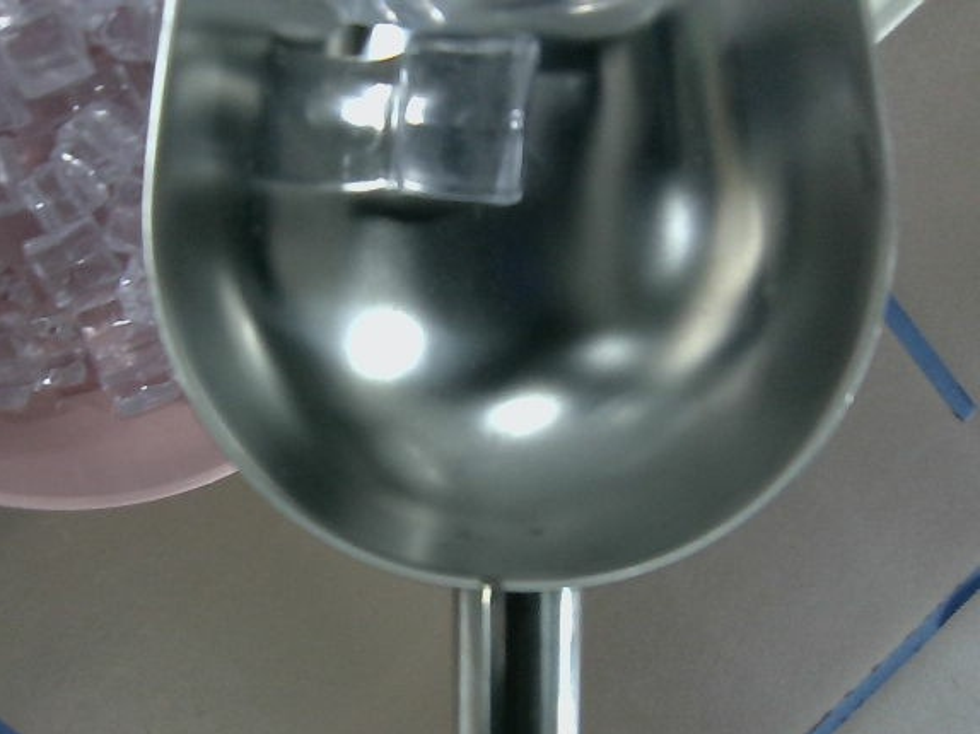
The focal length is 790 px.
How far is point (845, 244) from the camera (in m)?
0.116
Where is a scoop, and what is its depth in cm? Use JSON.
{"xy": [523, 277], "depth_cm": 13.4}
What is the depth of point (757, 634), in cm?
37.3
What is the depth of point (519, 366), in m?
0.130
